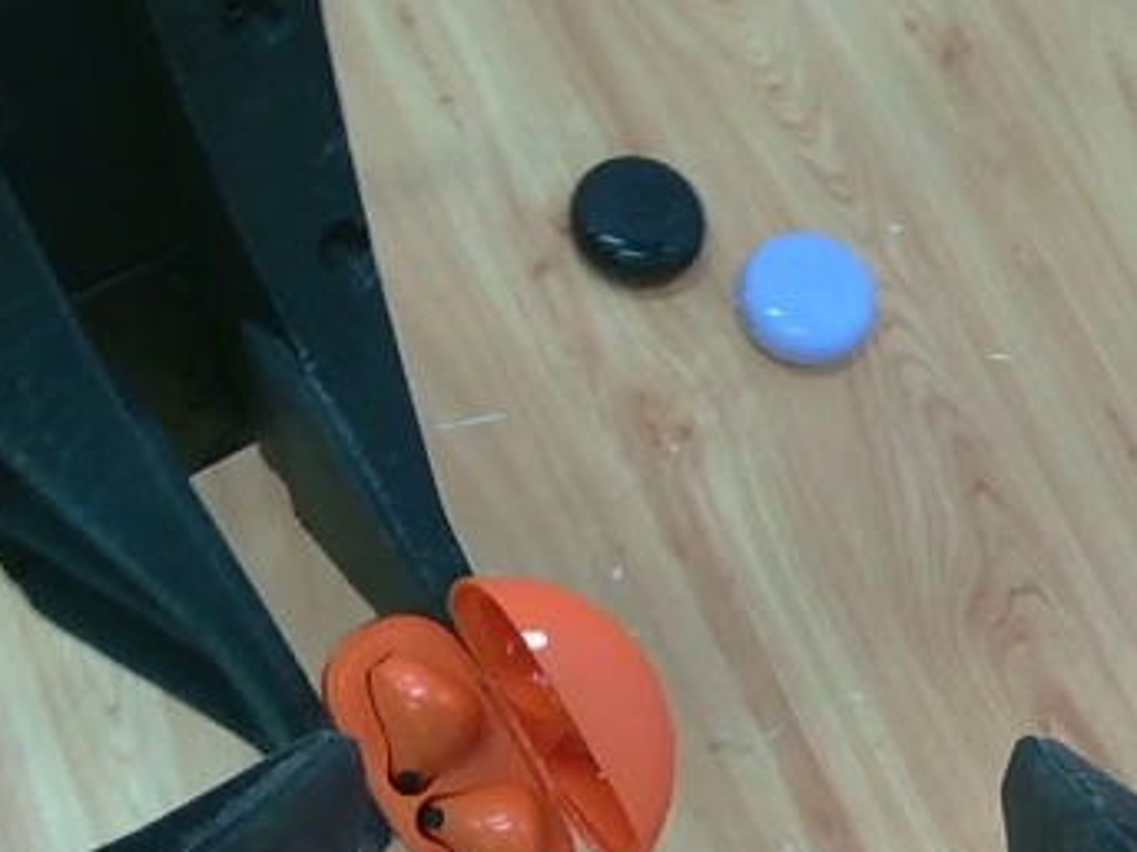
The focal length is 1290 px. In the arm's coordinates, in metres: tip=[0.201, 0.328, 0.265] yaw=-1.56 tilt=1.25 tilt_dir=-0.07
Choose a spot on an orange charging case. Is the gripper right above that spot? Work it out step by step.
Orange charging case: pixel (515, 734)
Spot straight below the gripper: (636, 822)
Error right in the image ≈ -0.017 m
Error up in the image ≈ 0.013 m
Image right, in the arm's axes = (cos(yaw), sin(yaw)) = (cos(-1.56), sin(-1.56)) = (0.011, -1.000)
Image up, in the arm's axes = (-sin(yaw), cos(yaw)) = (1.000, 0.011)
Move = error right × image right + error up × image up = -0.017 × (0.011, -1.000) + 0.013 × (1.000, 0.011) = (0.013, 0.017) m
Goal = tip + move = (0.201, 0.328) + (0.013, 0.017) = (0.214, 0.345) m
Distance to move = √(0.013² + 0.017²) = 0.021 m
Lined up (within 0.02 m)? 0.021 ≥ 0.02, so no
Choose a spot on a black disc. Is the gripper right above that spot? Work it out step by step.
Black disc: pixel (638, 227)
Spot straight below the gripper: (636, 822)
Error right in the image ≈ 0.027 m
Error up in the image ≈ 0.249 m
Image right, in the arm's axes = (cos(yaw), sin(yaw)) = (cos(-1.56), sin(-1.56)) = (0.011, -1.000)
Image up, in the arm's axes = (-sin(yaw), cos(yaw)) = (1.000, 0.011)
Move = error right × image right + error up × image up = 0.027 × (0.011, -1.000) + 0.249 × (1.000, 0.011) = (0.249, -0.024) m
Goal = tip + move = (0.201, 0.328) + (0.249, -0.024) = (0.450, 0.304) m
Distance to move = √(0.249² + (-0.024)²) = 0.250 m
Lined up (within 0.02 m)? 0.250 ≥ 0.02, so no
